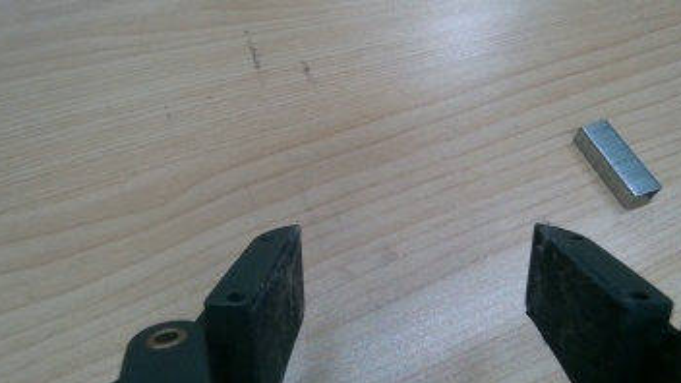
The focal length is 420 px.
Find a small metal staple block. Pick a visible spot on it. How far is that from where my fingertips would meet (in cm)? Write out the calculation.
Where the fingertips would meet: pixel (411, 256), depth ≈ 11.2 cm
Small metal staple block: pixel (625, 175), depth ≈ 15.5 cm
Ahead = object depth - fingertip depth = 15.5 - 11.2 = 4.3 cm
Right of the fingertips ≈ 8.4 cm
Down from the fingertips ≈ -2.8 cm
Straight-line distance = sqrt(ahead^2 + right^2 + down^2) = sqrt(4.3^2 + 8.4^2 + (-2.8)^2) = 9.8 cm
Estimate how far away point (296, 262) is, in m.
0.098
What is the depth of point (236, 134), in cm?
17.2
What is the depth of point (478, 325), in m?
0.134
